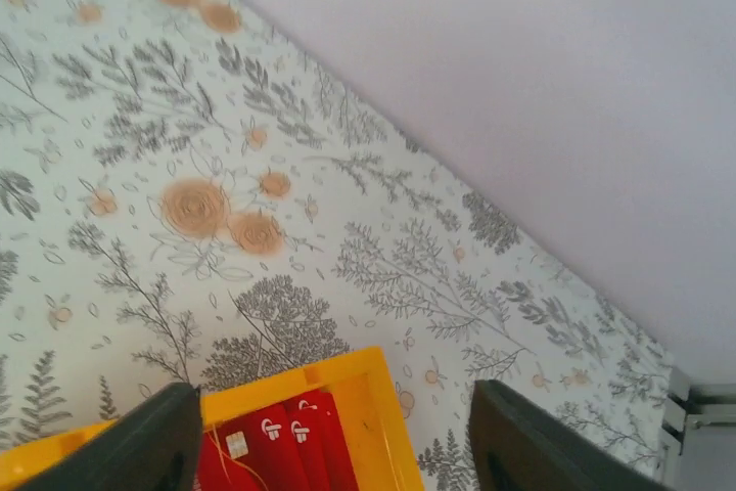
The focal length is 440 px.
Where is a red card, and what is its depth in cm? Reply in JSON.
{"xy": [270, 457], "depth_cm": 21.4}
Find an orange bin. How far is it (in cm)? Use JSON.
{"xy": [352, 375], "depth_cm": 18.9}
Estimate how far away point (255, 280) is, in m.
0.269
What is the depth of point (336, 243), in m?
0.296
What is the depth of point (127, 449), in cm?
6.3
